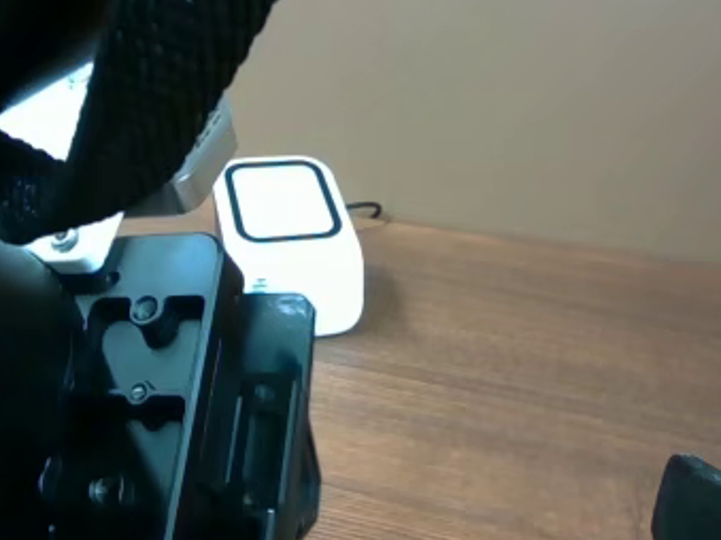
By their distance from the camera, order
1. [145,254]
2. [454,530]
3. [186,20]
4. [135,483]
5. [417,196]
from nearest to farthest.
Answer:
[186,20], [135,483], [145,254], [454,530], [417,196]

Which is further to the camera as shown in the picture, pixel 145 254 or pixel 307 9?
pixel 307 9

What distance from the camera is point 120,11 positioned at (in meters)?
0.060

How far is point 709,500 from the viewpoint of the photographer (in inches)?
3.39

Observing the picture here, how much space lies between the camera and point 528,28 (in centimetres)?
54.6

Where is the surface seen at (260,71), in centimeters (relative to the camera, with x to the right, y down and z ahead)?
(-9.0, -17.8, 60.5)

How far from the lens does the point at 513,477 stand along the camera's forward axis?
36.8 cm

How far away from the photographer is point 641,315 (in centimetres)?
52.3

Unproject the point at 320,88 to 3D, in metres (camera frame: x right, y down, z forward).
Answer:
(-0.036, -0.161, 0.602)

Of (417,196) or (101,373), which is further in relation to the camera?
(417,196)

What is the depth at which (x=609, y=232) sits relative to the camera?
61.5cm

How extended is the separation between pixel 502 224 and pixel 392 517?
1.158 ft

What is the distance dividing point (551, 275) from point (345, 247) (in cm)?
20.3

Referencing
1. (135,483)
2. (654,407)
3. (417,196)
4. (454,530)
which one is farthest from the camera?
(417,196)

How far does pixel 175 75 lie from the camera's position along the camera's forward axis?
0.069m

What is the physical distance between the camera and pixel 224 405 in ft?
0.427

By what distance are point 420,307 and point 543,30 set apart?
0.241 m

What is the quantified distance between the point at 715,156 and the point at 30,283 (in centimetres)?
57.4

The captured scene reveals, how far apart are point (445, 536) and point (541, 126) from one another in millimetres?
369

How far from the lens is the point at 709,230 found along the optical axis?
597mm

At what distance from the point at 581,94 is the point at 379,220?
0.205 m

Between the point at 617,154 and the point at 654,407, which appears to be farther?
the point at 617,154

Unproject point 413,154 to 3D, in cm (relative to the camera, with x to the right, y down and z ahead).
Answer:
(4.7, -10.4, 61.5)
